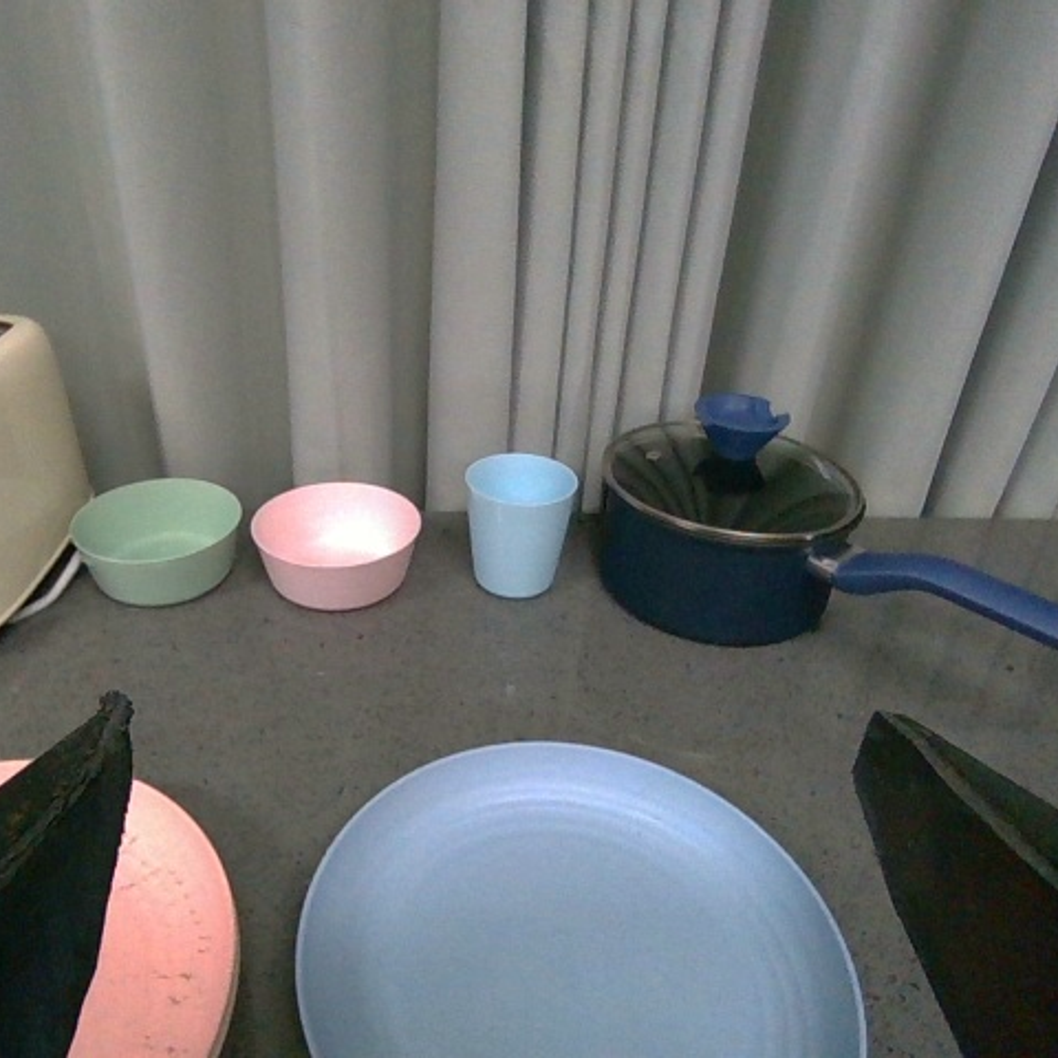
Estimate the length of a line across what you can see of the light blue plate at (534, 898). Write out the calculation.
True size ≈ 22.1 cm
Opposite edges: (307, 900), (821, 900)
Size in pixels = 821 − 307 = 514 px
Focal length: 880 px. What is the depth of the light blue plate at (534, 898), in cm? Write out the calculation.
Distance from the camera = focal length × true size ÷ size in pixels = 880 × 22.1 ÷ 514 = 37.8 cm
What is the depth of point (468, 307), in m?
0.612
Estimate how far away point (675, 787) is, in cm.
43.3
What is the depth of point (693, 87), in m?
0.542
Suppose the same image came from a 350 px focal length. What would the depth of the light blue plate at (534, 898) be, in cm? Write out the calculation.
Distance from the camera = focal length × true size ÷ size in pixels = 350 × 22.1 ÷ 514 = 15.0 cm
